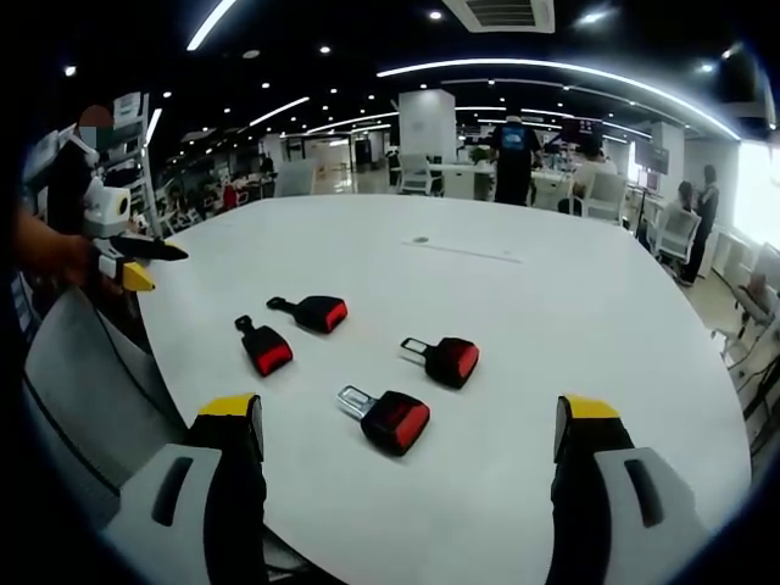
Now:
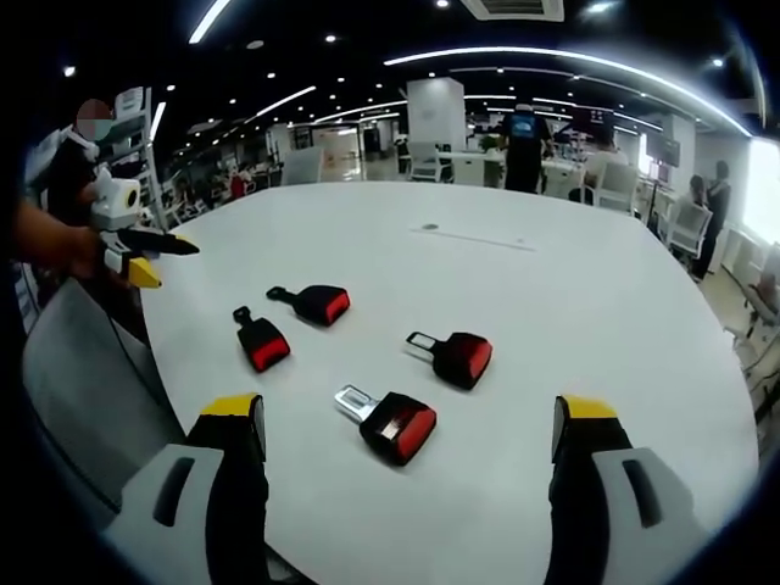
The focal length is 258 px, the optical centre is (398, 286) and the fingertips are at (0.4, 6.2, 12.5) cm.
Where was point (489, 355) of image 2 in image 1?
[476, 357]
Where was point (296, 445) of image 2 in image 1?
[301, 441]
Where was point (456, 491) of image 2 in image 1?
[450, 480]
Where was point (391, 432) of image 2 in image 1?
[389, 426]
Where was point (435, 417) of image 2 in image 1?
[429, 412]
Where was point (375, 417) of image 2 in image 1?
[374, 413]
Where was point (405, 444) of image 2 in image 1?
[402, 436]
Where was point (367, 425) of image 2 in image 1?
[367, 421]
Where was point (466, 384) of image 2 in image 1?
[456, 384]
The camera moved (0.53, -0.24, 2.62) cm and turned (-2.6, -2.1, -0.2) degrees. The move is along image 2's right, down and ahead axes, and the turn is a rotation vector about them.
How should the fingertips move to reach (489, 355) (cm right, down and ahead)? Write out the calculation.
In image 1: (476, 357)
Lens distortion: small
Corrected for the turn = (476, 357) rotated by (2.6, 2.1, 0.2) degrees = (485, 346)
Parallax in y = 346 - 355 = -9 px, too small to triangulate
Depth by eye: about 24.9 cm
Right of the camera: about 9.3 cm
Down from the camera: about 7.1 cm
Offset = (right, down, depth) - fingertips = (9.3, 7.1, 24.9) - (0.4, 6.2, 12.5) = (8.9, 0.9, 12.4) cm
Between the fingers? no
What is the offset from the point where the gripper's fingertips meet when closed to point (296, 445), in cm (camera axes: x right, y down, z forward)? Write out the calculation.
In image 1: (301, 441)
Lens distortion: too large to triangulate
Depth by eye: about 18.6 cm
Right of the camera: about -9.2 cm
Down from the camera: about 14.3 cm
Offset = (right, down, depth) - fingertips = (-9.2, 14.3, 18.6) - (0.4, 6.2, 12.5) = (-9.6, 8.1, 6.1) cm
Between the fingers? no
